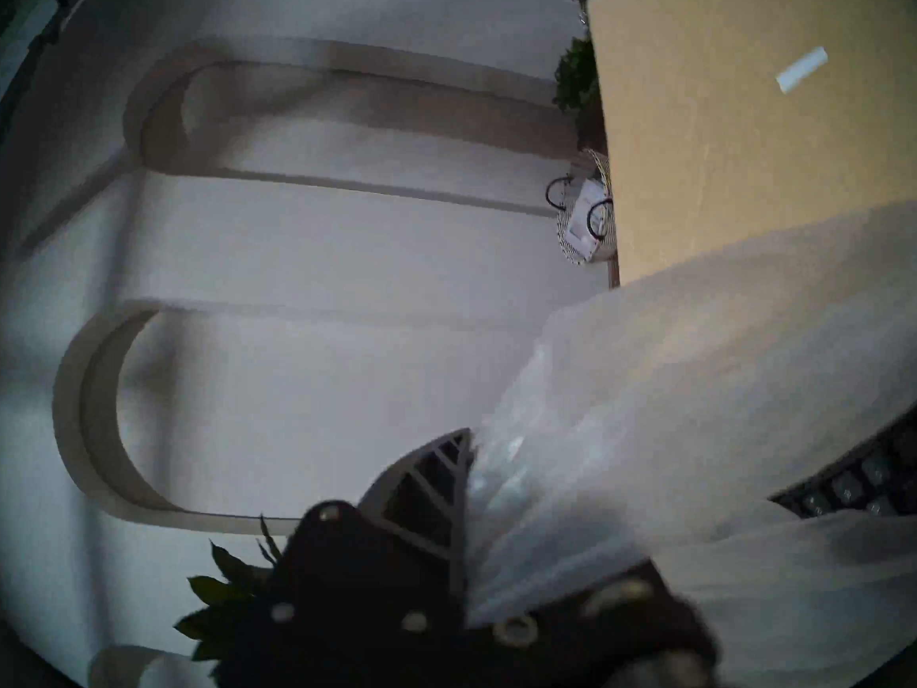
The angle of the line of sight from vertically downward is 77°.
